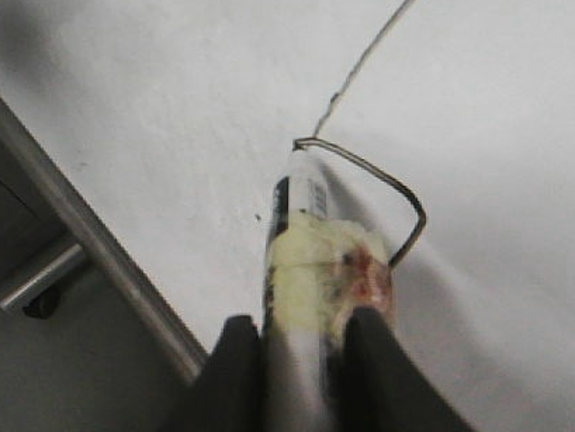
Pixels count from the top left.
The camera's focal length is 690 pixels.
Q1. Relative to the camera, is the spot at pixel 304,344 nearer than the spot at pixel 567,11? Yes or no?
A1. Yes.

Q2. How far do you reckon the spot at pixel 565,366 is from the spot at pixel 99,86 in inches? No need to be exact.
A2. That's roughly 9 in.

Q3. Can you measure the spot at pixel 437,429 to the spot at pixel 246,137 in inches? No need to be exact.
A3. They're about 7 in apart.

